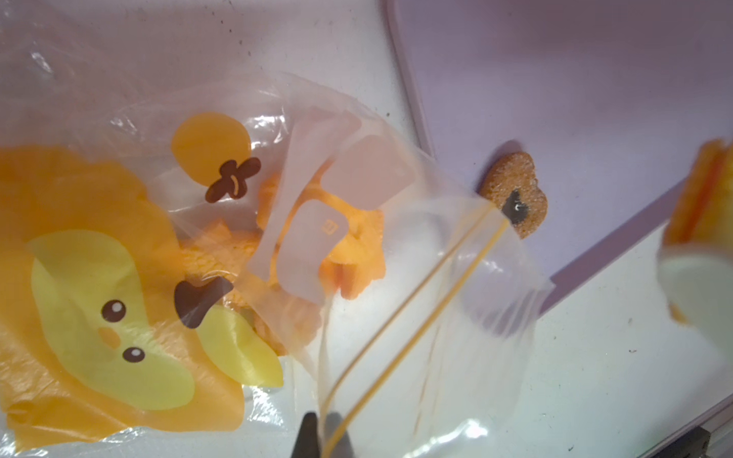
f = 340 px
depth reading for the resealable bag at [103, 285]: 10.9cm
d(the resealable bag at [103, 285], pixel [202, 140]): 6.0cm
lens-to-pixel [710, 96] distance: 29.6cm
